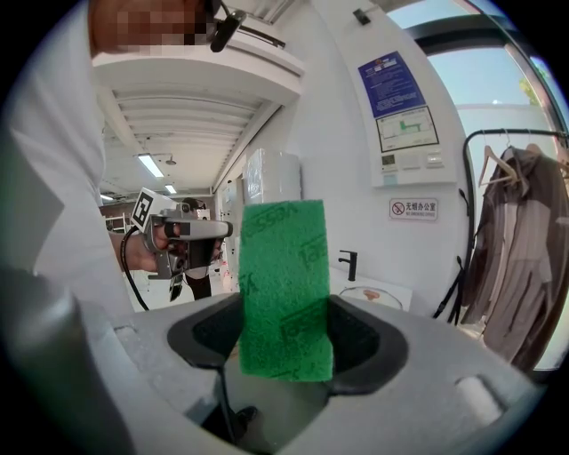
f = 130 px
* **camera range to pixel (363, 271):** 78 centimetres
* **depth reading for pixel (210, 135):** 190 centimetres
* **pixel (314, 254) camera range:** 10 centimetres
* **distance pixel (210, 135) to pixel (226, 343):** 278 centimetres
* **pixel (408, 197) vs pixel (266, 299) closest:** pixel (266, 299)
